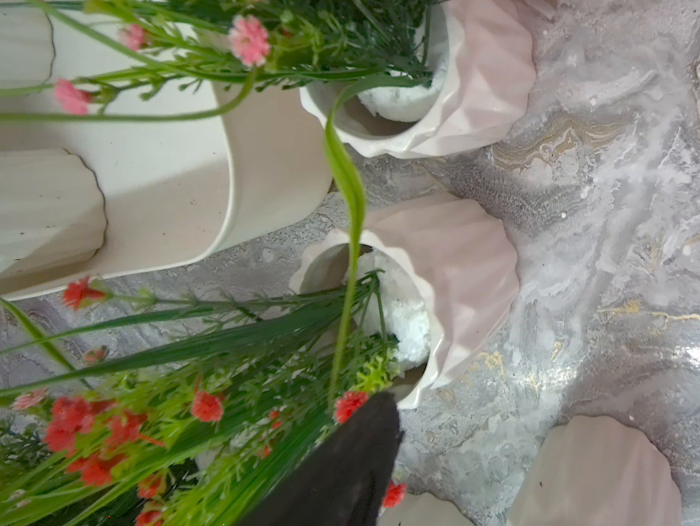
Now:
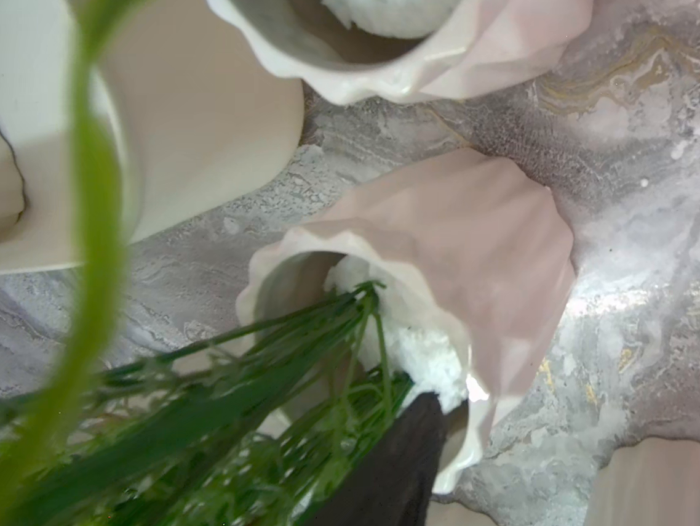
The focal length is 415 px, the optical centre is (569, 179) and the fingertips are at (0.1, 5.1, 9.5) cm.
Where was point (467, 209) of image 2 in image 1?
[441, 224]
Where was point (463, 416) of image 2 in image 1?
[428, 359]
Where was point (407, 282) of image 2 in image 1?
[398, 260]
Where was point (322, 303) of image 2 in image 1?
[340, 287]
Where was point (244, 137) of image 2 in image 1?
[296, 183]
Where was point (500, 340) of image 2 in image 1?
[453, 304]
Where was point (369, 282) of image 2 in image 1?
[374, 270]
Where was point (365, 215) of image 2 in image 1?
[376, 225]
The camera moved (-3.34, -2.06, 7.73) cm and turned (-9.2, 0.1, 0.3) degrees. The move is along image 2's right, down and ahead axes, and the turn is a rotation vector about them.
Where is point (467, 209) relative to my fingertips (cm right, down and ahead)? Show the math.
In image 1: (441, 224)
Lens distortion: small
Without the rotation = (441, 224) rotated by (9.2, -0.1, -0.3) degrees = (441, 158)
Shift in y = 158 − 209 = -51 px
Pixels from centre = 158 − 179 = -21 px
Depth = (focal length × move down − pixels from centre × move ahead) / shift = (415 × (-2.06) − (-21) × 7.73) / (-51) = (-854.9 − (-162.33)) / (-51) = -692.57 / (-51) = 13.6 cm
Right of the camera = (x − centre x) × depth / focal length = (467 − 569) × 13.6 / 415 = -3.3 cm
Down from the camera = (y − centre y) × depth / focal length = (209 − 179) × 13.6 / 415 = 1.0 cm
Offset = (right, down, depth) − fingertips = (-3.3, 1.0, 13.6) − (0.1, 5.1, 9.5) = (-3.4, -4.1, 4.1) cm
Is that point where the fingertips would close? no
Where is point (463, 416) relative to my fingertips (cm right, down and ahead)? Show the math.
In image 1: (428, 359)
Lens distortion: small
Without the rotation = (428, 359) rotated by (9.2, -0.1, -0.3) degrees = (436, 285)
Shift in y = 285 − 416 = -131 px
Pixels from centre = 285 − 179 = 106 px
Depth = (focal length × move down − pixels from centre × move ahead) / shift = (415 × (-2.06) − 106 × 7.73) / (-131) = (-854.9 − 819.38) / (-131) = -1674.28 / (-131) = 12.8 cm
Right of the camera ≈ -3.3 cm
Down from the camera ≈ 6.9 cm
Offset = (right, down, depth) − fingertips = (-3.3, 6.9, 12.8) − (0.1, 5.1, 9.5) = (-3.4, 1.8, 3.3) cm
Is that point where the fingertips would close? no
